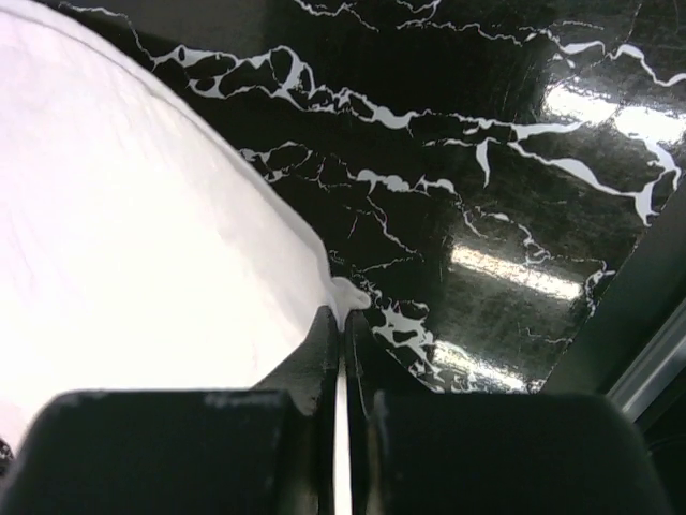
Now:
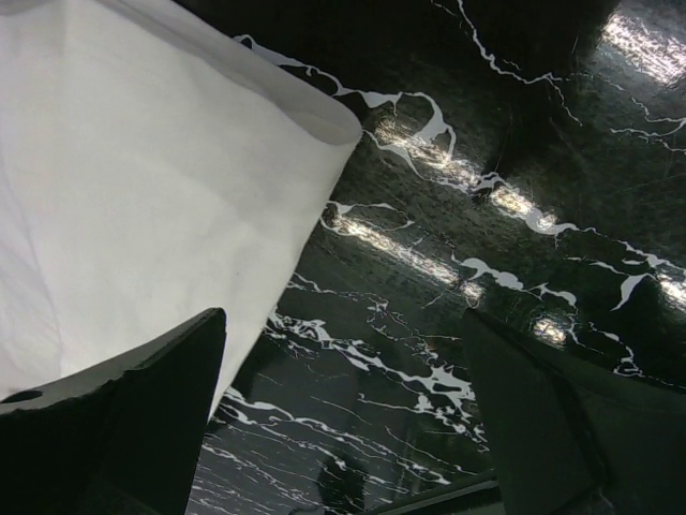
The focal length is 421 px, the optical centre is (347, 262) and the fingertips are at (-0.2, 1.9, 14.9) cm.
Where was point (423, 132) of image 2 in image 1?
[292, 74]
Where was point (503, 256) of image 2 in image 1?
[381, 161]
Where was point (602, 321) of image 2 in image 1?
[485, 202]
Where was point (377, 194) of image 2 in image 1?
[282, 136]
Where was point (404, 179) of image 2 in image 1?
[293, 116]
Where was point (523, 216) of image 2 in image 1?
[378, 117]
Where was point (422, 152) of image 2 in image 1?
[296, 89]
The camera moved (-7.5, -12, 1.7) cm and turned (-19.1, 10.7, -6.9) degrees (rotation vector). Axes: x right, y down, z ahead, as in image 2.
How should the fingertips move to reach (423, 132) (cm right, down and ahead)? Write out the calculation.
Match in image 1: (292, 74)
Lens distortion: small
With the camera's turn undone = (292, 74) rotated by (19.1, -10.7, 6.9) degrees = (224, -161)
Shift in y = -161 − 132 = -293 px
Pixels from centre = -161 − 262 = -423 px
Depth = (focal length × move down − pixels from centre × move ahead) ÷ shift = (421 × (-12) − (-423) × 1.7) ÷ (-293) = (-5052 − (-719.1)) ÷ (-293) = -4332.9 ÷ (-293) = 14.8 cm
Right of the camera = (x − centre x) × depth ÷ focal length = (423 − 347) × 14.8 ÷ 421 = 2.7 cm
Down from the camera = (y − centre y) × depth ÷ focal length = (132 − 262) × 14.8 ÷ 421 = -4.6 cm
From the fingertips = (right, down, depth) − fingertips = (2.7, -4.6, 14.8) − (-0.2, 1.9, 14.9) = (2.9, -6.5, -0.1) cm
Between the fingers? no
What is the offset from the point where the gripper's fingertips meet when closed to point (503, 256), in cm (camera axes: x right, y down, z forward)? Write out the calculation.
Match in image 1: (381, 161)
Lens distortion: small
With the camera's turn undone = (381, 161) rotated by (19.1, -10.7, 6.9) degrees = (324, -6)
Shift in y = -6 − 256 = -262 px
Pixels from centre = -6 − 262 = -268 px
Depth = (focal length × move down − pixels from centre × move ahead) ÷ shift = (421 × (-12) − (-268) × 1.7) ÷ (-262) = (-5052 − (-455.6)) ÷ (-262) = -4596.4 ÷ (-262) = 17.5 cm
Right of the camera = (x − centre x) × depth ÷ focal length = (503 − 347) × 17.5 ÷ 421 = 6.5 cm
Down from the camera = (y − centre y) × depth ÷ focal length = (256 − 262) × 17.5 ÷ 421 = -0.2 cm
From the fingertips = (right, down, depth) − fingertips = (6.5, -0.2, 17.5) − (-0.2, 1.9, 14.9) = (6.7, -2.1, 2.6) cm
Between the fingers? no
